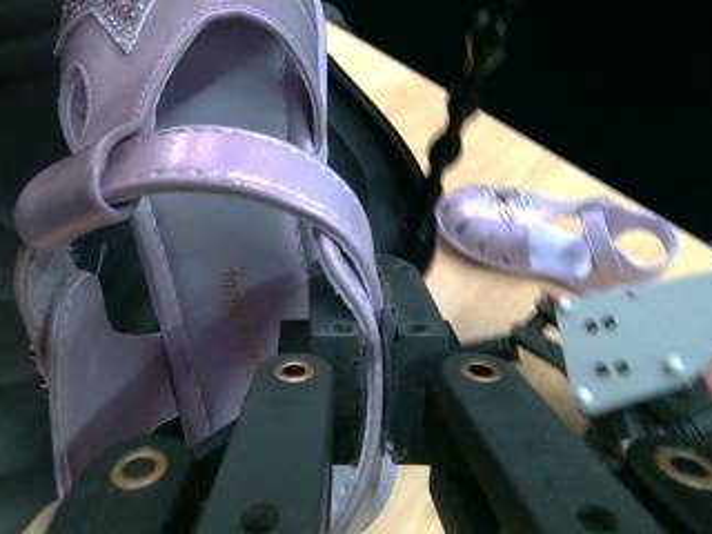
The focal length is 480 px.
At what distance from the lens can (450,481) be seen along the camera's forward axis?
0.076 m

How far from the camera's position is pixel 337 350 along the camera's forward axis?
82mm

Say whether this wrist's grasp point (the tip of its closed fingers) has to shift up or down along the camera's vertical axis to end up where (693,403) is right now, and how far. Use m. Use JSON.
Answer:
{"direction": "down", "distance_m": 0.050}

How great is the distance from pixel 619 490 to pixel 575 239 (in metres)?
0.358

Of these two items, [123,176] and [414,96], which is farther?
[414,96]

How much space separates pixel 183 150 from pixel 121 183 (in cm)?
1.1

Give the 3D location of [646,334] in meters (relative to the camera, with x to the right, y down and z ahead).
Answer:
(0.121, 0.029, 0.215)

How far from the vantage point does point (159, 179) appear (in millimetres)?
71

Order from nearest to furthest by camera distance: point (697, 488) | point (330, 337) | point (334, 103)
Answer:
point (697, 488) → point (330, 337) → point (334, 103)

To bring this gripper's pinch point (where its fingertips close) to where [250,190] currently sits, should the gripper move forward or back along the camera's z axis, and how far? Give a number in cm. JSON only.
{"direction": "back", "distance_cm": 3.9}

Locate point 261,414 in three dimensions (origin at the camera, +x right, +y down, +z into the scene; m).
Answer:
(-0.013, 0.020, 0.063)

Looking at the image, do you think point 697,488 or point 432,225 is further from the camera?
point 432,225

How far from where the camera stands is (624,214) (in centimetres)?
38.4

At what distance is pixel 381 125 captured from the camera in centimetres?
25.8

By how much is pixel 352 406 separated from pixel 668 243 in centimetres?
39.3

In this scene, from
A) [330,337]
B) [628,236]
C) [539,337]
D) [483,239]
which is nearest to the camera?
[330,337]

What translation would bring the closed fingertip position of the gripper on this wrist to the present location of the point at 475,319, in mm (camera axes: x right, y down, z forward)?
(87, 32, 249)

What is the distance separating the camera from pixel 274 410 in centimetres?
6.4

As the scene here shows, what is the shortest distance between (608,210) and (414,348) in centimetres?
33.7

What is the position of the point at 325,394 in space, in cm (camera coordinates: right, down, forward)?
(-0.4, 1.8, 6.8)

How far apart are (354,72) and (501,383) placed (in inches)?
20.60

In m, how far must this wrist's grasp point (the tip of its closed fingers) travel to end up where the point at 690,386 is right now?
0.172

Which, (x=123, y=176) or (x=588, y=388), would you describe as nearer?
(x=123, y=176)

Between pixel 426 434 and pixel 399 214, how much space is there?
190mm

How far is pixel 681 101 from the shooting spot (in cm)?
81.5

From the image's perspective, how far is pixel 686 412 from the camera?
212 millimetres

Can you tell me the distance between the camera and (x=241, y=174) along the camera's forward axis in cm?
7.4
